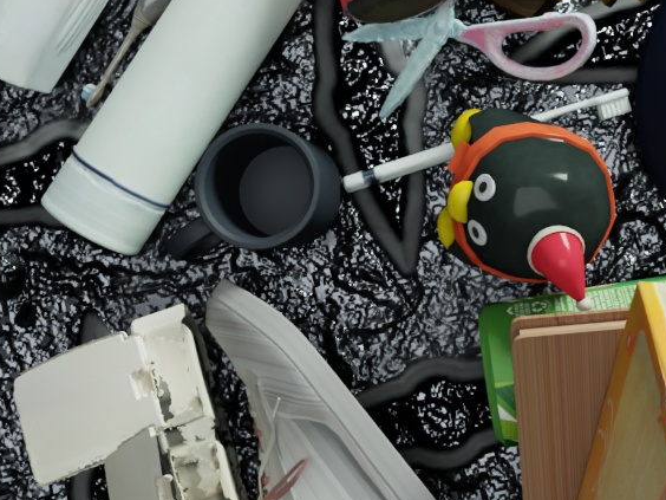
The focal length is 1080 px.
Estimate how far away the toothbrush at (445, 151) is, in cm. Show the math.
Opposite edges: (342, 182), (628, 100)
Real size parallel to the image plane ~ 18.5 cm
Size in pixels = sqrt((628 - 342)**2 + (182 - 100)**2) = 298 px
Depth = focal length * real size / size in pixels = 1080 * 18.5 / 298 = 67.0 cm
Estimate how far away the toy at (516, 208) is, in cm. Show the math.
Opposite edges: (448, 164), (615, 219)
Real size parallel to the image plane ~ 10.1 cm
Size in pixels = sqrt((615 - 448)**2 + (219 - 164)**2) = 176 px
Depth = focal length * real size / size in pixels = 1080 * 10.1 / 176 = 62.0 cm
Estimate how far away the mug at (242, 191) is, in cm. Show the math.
Opposite edges: (165, 247), (339, 171)
Real size parallel to the image plane ~ 11.2 cm
Size in pixels = sqrt((339 - 165)**2 + (247 - 171)**2) = 190 px
Depth = focal length * real size / size in pixels = 1080 * 11.2 / 190 = 63.7 cm
